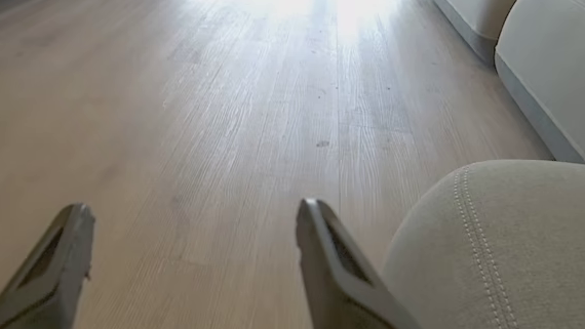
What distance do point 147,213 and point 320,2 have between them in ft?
5.584

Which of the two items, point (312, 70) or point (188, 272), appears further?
point (312, 70)

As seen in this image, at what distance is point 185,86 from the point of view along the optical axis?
1.406 m

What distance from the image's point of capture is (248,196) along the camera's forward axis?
3.274ft

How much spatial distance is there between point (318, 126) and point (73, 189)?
618mm

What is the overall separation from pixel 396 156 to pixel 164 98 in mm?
594

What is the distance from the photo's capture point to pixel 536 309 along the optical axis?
353mm

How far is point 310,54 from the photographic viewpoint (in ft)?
5.690

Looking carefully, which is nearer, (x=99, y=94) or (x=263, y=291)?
(x=263, y=291)

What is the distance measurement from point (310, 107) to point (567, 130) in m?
0.559

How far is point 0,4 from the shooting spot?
6.281 ft

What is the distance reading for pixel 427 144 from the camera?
1.287 m

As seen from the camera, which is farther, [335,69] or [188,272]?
[335,69]

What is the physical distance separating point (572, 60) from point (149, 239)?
0.943 meters

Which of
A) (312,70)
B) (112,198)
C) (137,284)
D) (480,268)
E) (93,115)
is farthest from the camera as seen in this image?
(312,70)

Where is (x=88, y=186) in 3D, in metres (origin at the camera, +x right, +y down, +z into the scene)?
(-0.396, 0.046, 0.952)

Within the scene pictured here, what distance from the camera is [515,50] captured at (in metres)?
1.462

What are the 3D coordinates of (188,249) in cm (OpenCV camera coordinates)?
(-17.3, 14.4, 84.6)

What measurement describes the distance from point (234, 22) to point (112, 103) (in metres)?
0.855

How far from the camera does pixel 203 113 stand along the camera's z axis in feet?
4.203

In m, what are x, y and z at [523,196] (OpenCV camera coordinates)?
(0.182, 0.025, 0.455)

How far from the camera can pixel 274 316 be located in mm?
757

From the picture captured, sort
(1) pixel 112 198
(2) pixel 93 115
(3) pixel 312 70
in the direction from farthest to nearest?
(3) pixel 312 70 → (2) pixel 93 115 → (1) pixel 112 198
